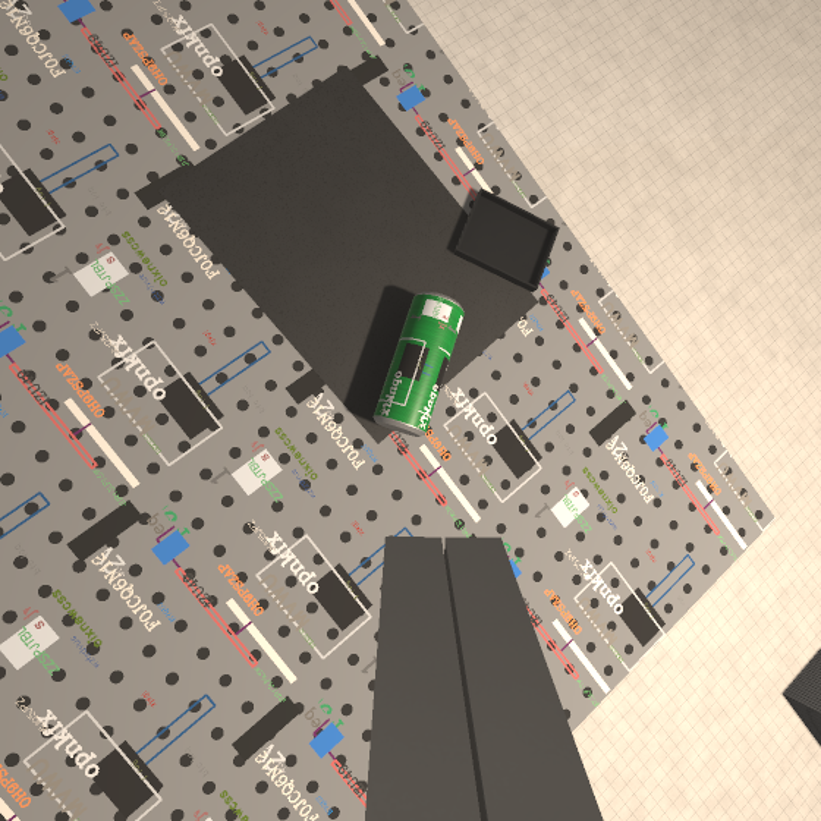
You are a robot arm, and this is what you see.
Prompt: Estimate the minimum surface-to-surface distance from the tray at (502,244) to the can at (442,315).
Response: about 6.5 cm

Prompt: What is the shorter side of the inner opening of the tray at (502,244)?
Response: about 7.2 cm

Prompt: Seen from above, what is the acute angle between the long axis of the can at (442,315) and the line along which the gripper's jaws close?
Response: about 72 deg

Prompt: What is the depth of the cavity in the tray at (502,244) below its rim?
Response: about 0.9 cm

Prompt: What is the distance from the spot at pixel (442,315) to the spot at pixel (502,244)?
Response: about 13.8 cm

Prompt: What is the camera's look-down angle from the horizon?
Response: about 77 deg

